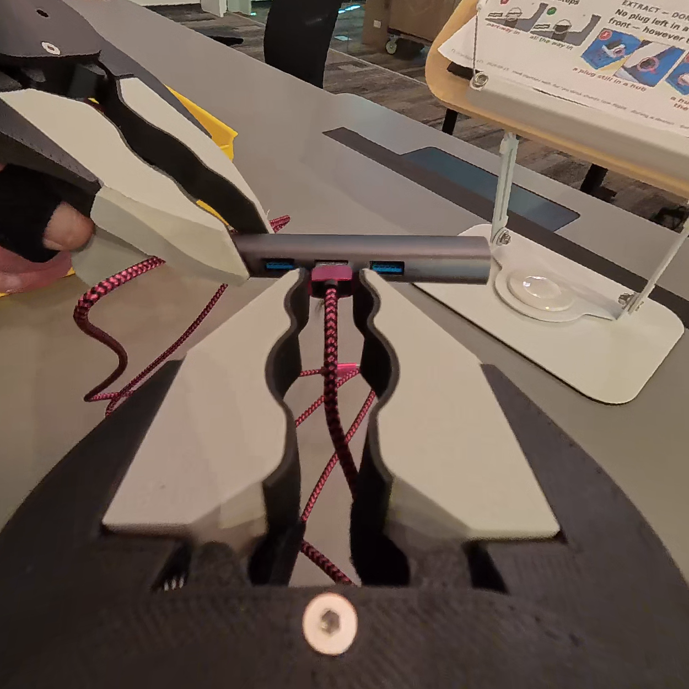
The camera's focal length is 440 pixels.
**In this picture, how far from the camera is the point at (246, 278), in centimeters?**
16.4 cm

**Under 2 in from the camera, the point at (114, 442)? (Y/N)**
N

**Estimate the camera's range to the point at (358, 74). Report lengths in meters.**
3.294 m

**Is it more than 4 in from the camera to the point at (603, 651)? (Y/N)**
N

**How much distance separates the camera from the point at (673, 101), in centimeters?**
27.6 cm

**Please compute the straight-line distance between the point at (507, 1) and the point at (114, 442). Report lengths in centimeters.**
42.7 cm

